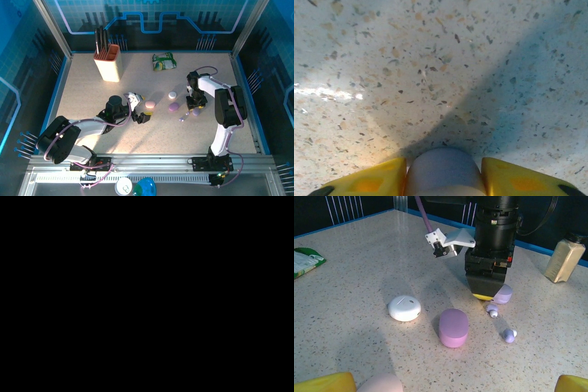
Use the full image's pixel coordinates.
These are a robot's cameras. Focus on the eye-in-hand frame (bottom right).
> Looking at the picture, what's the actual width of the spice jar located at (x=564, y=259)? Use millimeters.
54 mm.
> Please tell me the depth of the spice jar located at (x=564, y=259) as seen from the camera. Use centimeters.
40.6 cm.
